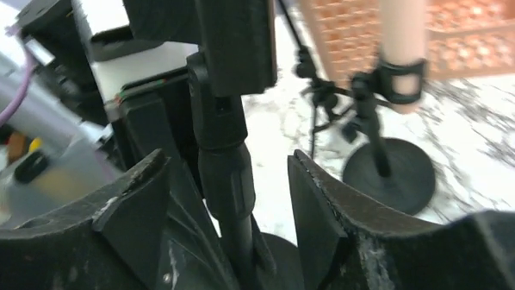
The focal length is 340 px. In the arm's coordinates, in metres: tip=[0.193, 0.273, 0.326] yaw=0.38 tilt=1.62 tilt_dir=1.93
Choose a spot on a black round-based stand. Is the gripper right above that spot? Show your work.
Black round-based stand: pixel (406, 192)
Going straight down, the gripper lands at: (228, 157)
Offset right in the image: about 0.087 m
Offset up in the image: about 0.114 m (measured parallel to the ground, though from here the point appears below the landing spot)
Image right, in the arm's axes = (cos(yaw), sin(yaw)) = (cos(0.38), sin(0.38)) = (0.929, 0.371)
Image up, in the arm's axes = (-sin(yaw), cos(yaw)) = (-0.371, 0.929)
Move = offset right * image right + offset up * image up = 0.087 * (0.929, 0.371) + 0.114 * (-0.371, 0.929) = (0.039, 0.138) m
New position = tip + move = (0.193, 0.273) + (0.039, 0.138) = (0.232, 0.411) m
Distance to move = sqrt(0.039^2 + 0.138^2) = 0.143 m
Lined up (within 0.02 m)? 0.143 >= 0.02, so no
